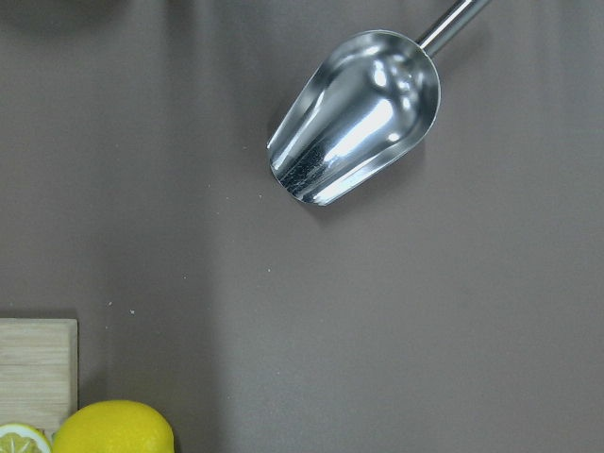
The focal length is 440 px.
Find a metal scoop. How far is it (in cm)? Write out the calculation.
Position in the image: (368, 106)
Opposite edges: (335, 49), (428, 130)
Apparent span = √((428 - 335)² + (130 - 49)²) = 123 px
Real span ≈ 9.6 cm
Depth = focal length × real span / apparent span = 440 × 9.6 / 123 = 34.3 cm
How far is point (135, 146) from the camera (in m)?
0.364
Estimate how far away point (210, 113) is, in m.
0.367
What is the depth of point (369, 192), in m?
0.373
